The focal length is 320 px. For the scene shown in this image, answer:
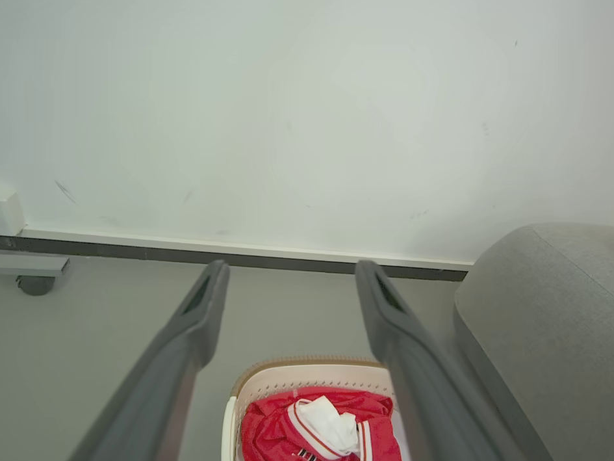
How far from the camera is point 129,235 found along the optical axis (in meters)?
0.729

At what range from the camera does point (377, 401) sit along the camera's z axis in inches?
19.35

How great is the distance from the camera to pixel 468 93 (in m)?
0.676

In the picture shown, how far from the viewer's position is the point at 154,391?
0.200 feet

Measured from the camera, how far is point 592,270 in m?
0.486

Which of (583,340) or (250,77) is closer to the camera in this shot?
(583,340)

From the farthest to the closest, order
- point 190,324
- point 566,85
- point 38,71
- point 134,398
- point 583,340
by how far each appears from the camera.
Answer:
point 566,85 > point 38,71 > point 583,340 > point 190,324 > point 134,398

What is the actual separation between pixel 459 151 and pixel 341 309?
0.453 meters

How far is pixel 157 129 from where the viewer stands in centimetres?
62.1

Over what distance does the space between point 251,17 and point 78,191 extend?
50.5cm

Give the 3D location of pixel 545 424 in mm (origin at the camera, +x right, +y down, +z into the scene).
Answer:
(361, 293, 471)

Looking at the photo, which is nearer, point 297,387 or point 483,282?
point 297,387

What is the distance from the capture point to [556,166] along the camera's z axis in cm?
80.0

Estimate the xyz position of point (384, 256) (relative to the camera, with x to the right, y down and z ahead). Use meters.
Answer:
(0.211, 0.072, 0.880)

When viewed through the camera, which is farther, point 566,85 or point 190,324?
point 566,85

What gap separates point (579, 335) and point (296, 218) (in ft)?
1.817

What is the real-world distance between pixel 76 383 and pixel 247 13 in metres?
0.696

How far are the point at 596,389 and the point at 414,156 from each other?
0.514 metres

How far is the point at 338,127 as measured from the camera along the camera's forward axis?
0.676 m

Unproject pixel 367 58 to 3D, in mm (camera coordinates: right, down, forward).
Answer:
(113, -324, 614)

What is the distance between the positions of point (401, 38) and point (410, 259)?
1.758ft

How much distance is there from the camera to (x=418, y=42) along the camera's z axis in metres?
0.613

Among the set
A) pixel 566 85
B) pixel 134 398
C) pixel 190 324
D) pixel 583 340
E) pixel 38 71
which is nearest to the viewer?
pixel 134 398
